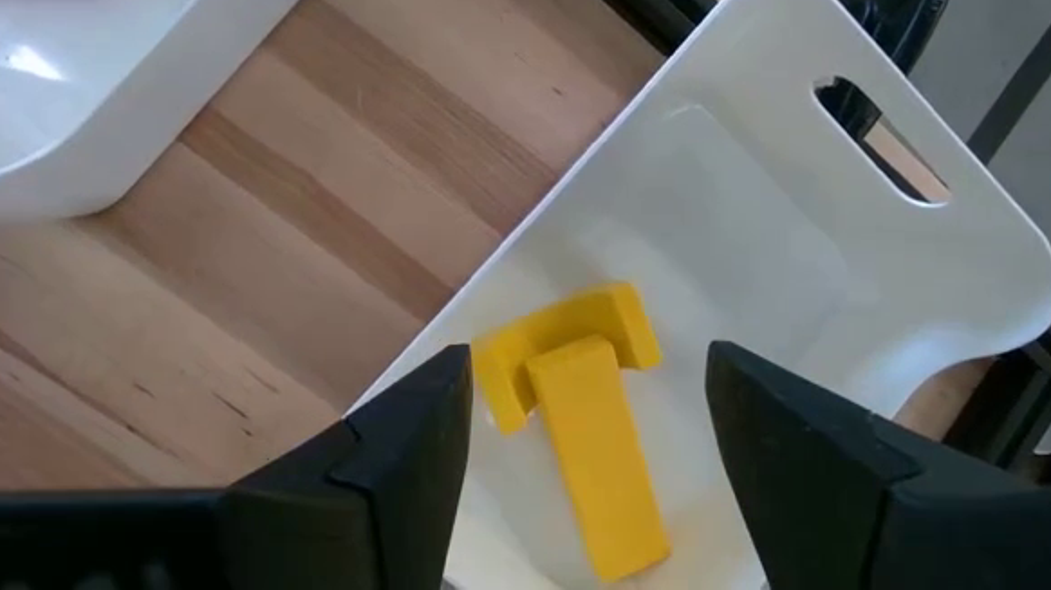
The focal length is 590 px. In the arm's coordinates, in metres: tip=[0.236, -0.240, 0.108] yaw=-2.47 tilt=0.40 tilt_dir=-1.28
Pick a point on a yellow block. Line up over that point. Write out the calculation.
Yellow block: pixel (575, 374)
Going straight down, the gripper lands at: (524, 321)
Gap right in the picture ≈ 0.017 m
Gap up in the picture ≈ -0.017 m
Picture right, in the arm's axes = (cos(yaw), sin(yaw)) = (cos(-2.47), sin(-2.47)) = (-0.783, -0.622)
Picture up, in the arm's axes = (-sin(yaw), cos(yaw)) = (0.622, -0.783)
Move = gap right * picture right + gap up * picture up = 0.017 * (-0.783, -0.622) + (-0.017) * (0.622, -0.783) = (-0.024, 0.003) m
Target = tip + move = (0.236, -0.240) + (-0.024, 0.003) = (0.212, -0.237) m
Length of the move = sqrt((-0.024)^2 + 0.003^2) = 0.024 m
Lined up already (within 0.02 m)? 0.024 >= 0.02, so no
